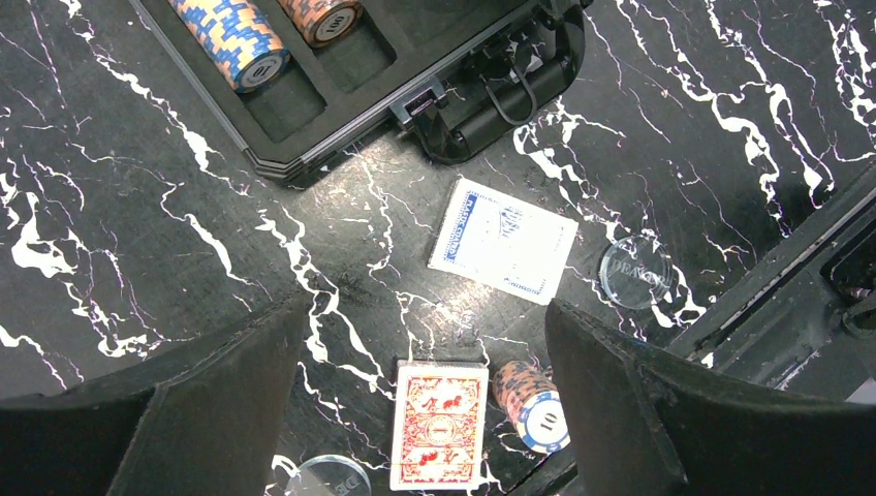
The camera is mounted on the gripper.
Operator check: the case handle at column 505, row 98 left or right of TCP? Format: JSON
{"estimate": "right"}
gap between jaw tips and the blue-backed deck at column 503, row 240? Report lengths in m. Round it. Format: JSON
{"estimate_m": 0.18}
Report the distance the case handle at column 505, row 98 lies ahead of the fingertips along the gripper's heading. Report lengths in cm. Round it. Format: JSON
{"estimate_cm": 20}
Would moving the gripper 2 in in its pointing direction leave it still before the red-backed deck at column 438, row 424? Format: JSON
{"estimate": false}
